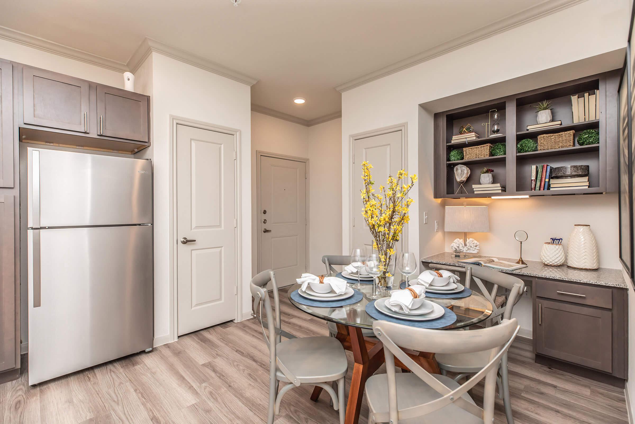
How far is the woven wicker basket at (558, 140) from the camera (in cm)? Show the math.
Edge pixels: (537, 142), (574, 138)
Real size ≈ 31.6 cm
Apparent size = √((574 - 537)² + (142 - 138)²) = 37 px
Focal length ≈ 300 px
Depth = focal length × real size / apparent size = 300 × 31.6 / 37 = 256.2 cm
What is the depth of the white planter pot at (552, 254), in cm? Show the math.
Edge pixels: (540, 254), (565, 254)
Real size ≈ 21.7 cm
Apparent size = 565 - 540 = 25 px
Depth = focal length × real size / apparent size = 300 × 21.7 / 25 = 260.4 cm
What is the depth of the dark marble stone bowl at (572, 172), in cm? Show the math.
Edge pixels: (551, 172), (589, 170)
Real size ≈ 31.4 cm
Apparent size = √((589 - 551)² + (172 - 170)²) = 38 px
Depth = focal length × real size / apparent size = 300 × 31.4 / 38 = 247.9 cm
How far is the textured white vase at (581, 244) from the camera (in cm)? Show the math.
Edge pixels: (583, 224), (583, 269)
Real size ≈ 37.3 cm
Apparent size = 269 - 224 = 45 px
Depth = focal length × real size / apparent size = 300 × 37.3 / 45 = 248.7 cm
